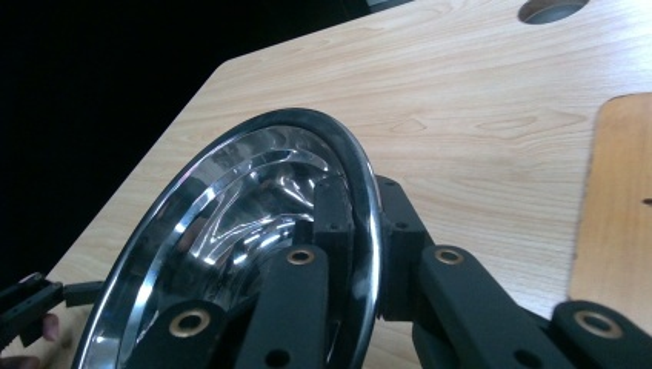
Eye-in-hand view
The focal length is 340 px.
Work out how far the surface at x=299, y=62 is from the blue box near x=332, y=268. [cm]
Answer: not in frame
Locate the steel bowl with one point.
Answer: x=231, y=208
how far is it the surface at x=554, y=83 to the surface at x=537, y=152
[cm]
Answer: around 6 cm
